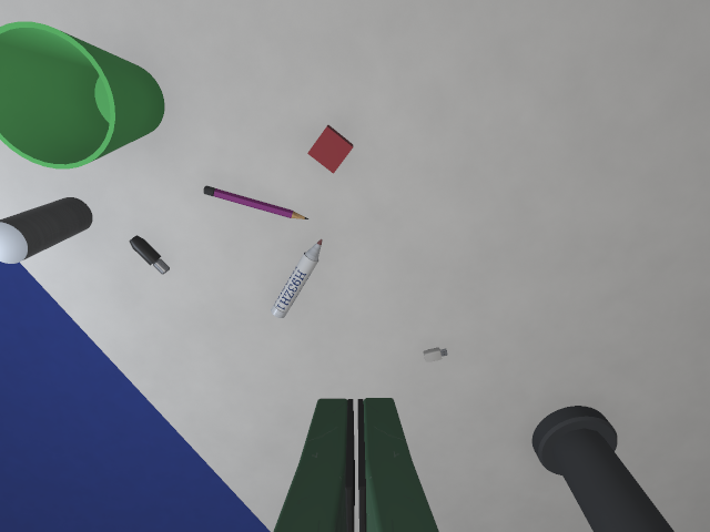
In which lateral direction, left or right, does the plug at column 149, row 254 sit relative to the gripper?
Answer:
left
Horizontal alignment with the marker at column 296, row 280 requires moving which way, left or right?
Answer:
left
Is the pencil at column 252, row 203 or the spot at column 663, row 288 nearer my end effector?
Answer:
the pencil at column 252, row 203
After a 94 mm push forward along its pointing axis, is the end effector still shy of the cylinder?
Answer:
yes
Is the separation between the block and the tool tip below 410 mm?
Answer:
yes
For the tool to point directly at the cup, does it move up or down in the camera picture?
Answer:
up
